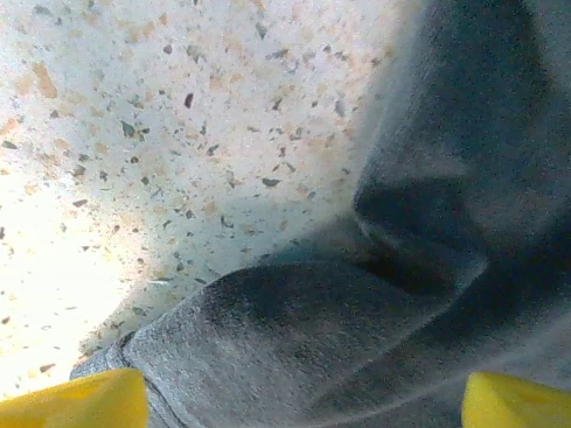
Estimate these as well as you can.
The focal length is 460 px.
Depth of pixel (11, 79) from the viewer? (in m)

0.101 meters.

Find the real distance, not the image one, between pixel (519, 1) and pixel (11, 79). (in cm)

12.0 centimeters.

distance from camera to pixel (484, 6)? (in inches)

4.3 inches.

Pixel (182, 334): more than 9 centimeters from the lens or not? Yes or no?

Yes.

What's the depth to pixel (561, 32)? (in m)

0.114 meters.

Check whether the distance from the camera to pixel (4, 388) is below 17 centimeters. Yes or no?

Yes.

